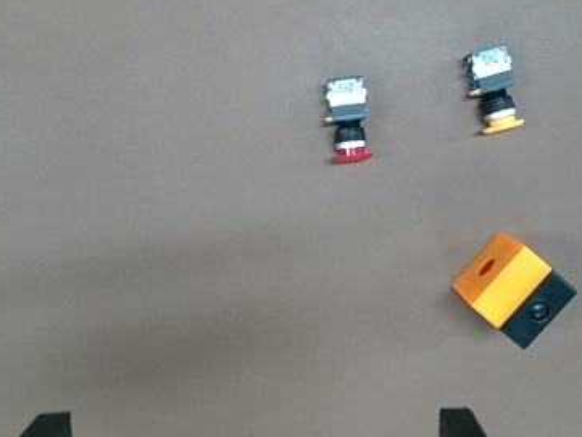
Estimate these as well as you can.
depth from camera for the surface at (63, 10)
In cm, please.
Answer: 59.1 cm, roughly.
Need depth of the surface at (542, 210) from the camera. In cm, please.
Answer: The depth is 61.0 cm.
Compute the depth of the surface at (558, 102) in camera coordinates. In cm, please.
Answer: Estimated at 59.4 cm.
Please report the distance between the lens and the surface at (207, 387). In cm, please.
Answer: That's 64.6 cm.
